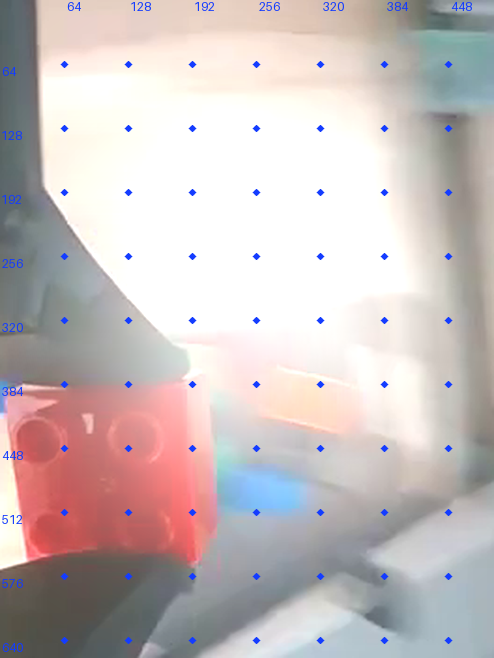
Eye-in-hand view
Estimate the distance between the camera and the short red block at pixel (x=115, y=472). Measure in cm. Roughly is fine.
9
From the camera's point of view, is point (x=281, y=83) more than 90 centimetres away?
no
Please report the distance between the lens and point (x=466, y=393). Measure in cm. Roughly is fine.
45
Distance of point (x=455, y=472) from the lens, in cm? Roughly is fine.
44
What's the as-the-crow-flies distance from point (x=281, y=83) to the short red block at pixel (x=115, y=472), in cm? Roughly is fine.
33
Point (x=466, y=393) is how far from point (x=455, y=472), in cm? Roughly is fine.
6
